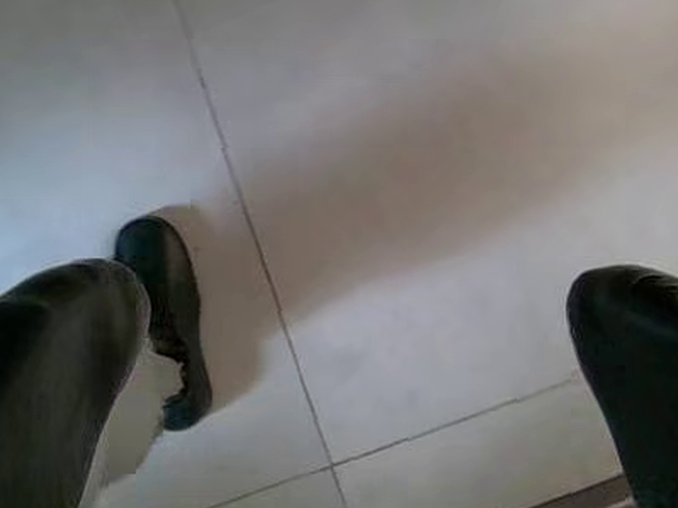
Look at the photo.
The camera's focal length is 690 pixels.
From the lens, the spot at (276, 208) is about 64 centimeters away.
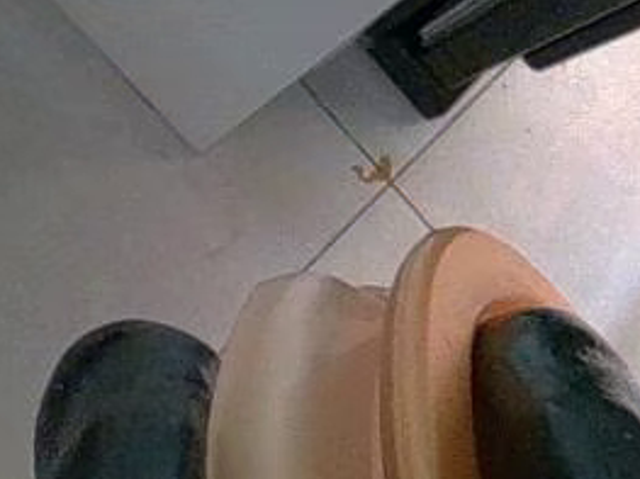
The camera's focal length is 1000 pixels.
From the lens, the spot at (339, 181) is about 72 centimeters away.
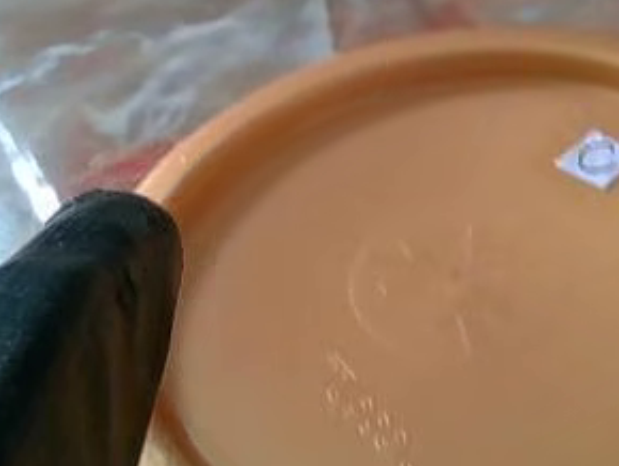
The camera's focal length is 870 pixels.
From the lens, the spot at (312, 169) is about 16 centimeters away.
